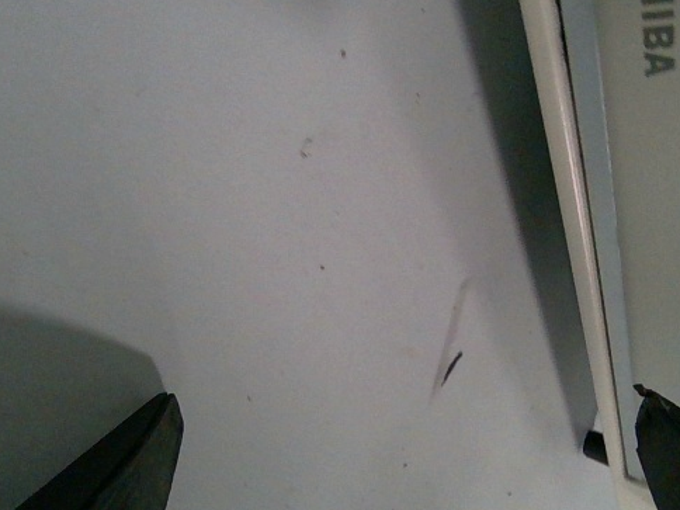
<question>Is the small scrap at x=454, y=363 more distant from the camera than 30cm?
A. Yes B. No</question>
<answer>B</answer>
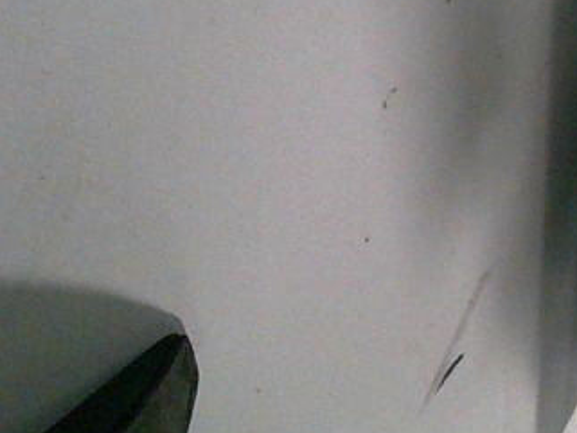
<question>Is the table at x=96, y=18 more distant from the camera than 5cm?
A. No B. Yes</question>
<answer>B</answer>
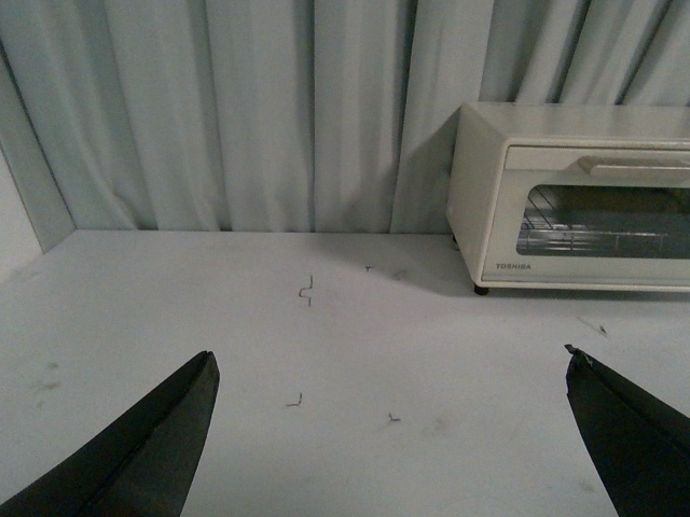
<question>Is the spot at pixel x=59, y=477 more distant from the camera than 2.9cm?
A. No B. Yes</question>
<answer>B</answer>
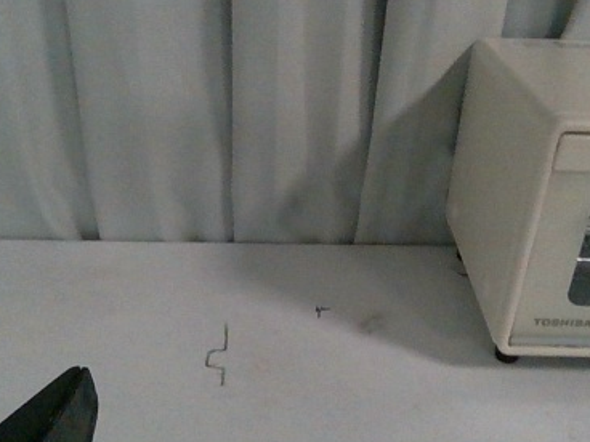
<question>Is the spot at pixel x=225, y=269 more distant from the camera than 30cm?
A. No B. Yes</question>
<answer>B</answer>
